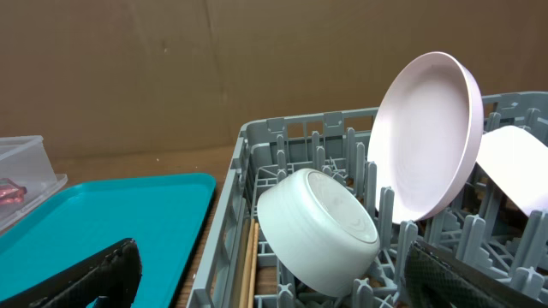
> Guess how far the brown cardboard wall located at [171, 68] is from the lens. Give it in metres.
~0.585 metres.
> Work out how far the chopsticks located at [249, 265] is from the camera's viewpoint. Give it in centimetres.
~29.2 centimetres.
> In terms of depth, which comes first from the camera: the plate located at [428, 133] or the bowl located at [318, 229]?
The bowl.
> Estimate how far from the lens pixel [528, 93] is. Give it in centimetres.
~41.8 centimetres.
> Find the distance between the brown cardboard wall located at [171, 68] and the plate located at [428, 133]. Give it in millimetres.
~501 millimetres.
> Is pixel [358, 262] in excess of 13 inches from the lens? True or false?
False.
